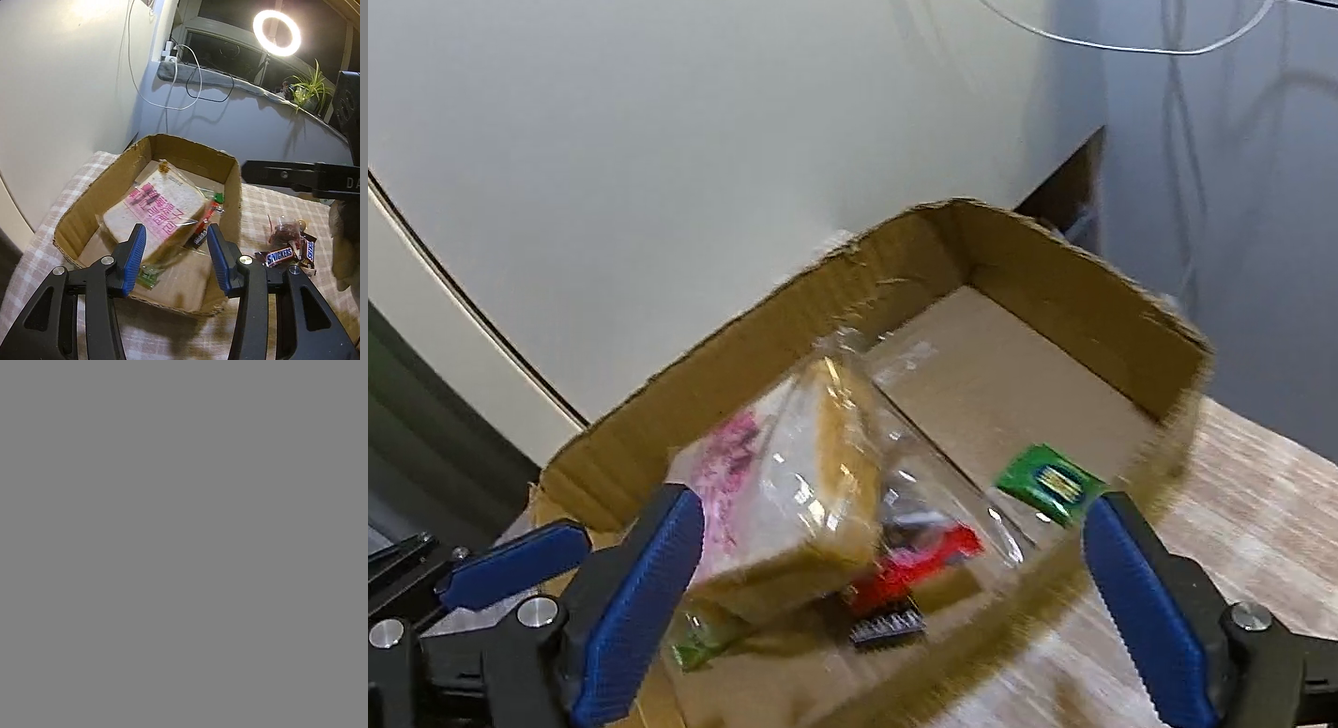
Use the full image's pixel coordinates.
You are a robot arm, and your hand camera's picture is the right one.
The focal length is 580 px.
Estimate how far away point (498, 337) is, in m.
0.28
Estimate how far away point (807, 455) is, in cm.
19.6
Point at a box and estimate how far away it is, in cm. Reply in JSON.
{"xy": [1035, 229], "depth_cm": 24.2}
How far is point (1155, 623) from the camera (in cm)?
7.7
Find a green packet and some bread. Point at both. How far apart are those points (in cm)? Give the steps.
Green packet: pixel (1049, 488), depth: about 21.7 cm
Bread: pixel (808, 501), depth: about 18.4 cm
Gap across the image: about 9.0 cm
Depth gap = 21.7 - 18.4 = 3.3 cm
Distance = sqrt(gap across the image^2 + depth gap^2) = sqrt(9.0^2 + 3.3^2) = 9.6 cm
